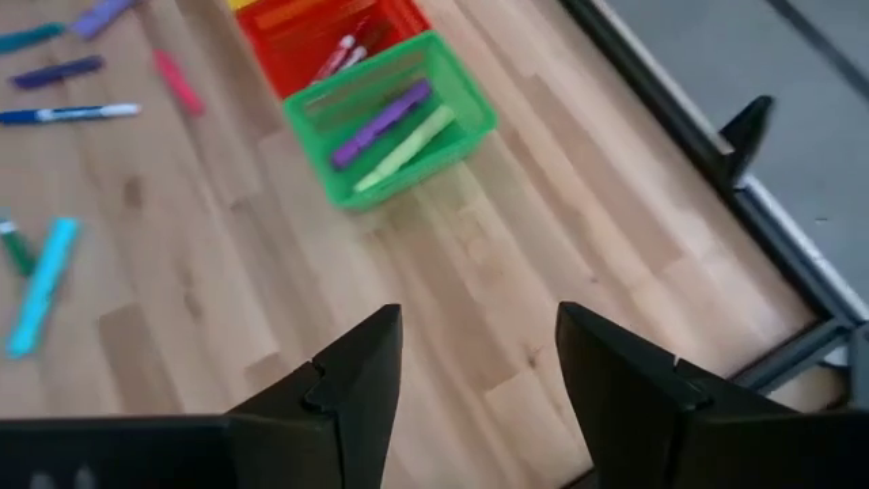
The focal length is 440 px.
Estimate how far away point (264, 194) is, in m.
0.408
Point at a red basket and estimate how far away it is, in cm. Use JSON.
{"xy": [296, 29], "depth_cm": 43.8}
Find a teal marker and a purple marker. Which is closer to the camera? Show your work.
Teal marker: at (22, 341), depth ≈ 35.9 cm
Purple marker: at (417, 93), depth ≈ 41.5 cm
Depths: 35.9 < 41.5
Answer: teal marker
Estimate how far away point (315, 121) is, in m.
0.397
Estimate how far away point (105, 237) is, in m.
0.397
